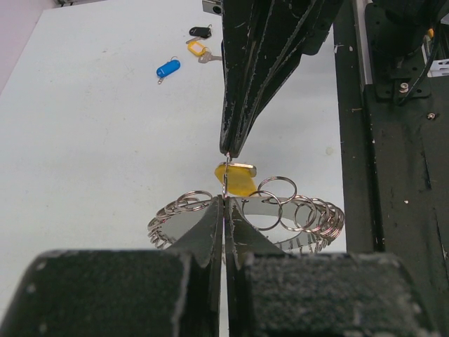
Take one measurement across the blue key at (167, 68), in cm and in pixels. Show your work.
Real size: about 4.8 cm
Opposite edges: (159, 76), (178, 60)
Size in the image = sqrt((178 - 159)^2 + (76 - 60)^2) = 25 px
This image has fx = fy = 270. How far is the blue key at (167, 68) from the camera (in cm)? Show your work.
Depth = focal length * real size / size in the image = 270 * 4.8 / 25 = 51.8 cm
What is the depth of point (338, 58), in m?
0.457
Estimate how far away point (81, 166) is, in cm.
47.8
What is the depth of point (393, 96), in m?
0.387
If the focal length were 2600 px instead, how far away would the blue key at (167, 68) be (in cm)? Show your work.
Depth = focal length * real size / size in the image = 2600 * 4.8 / 25 = 499.2 cm
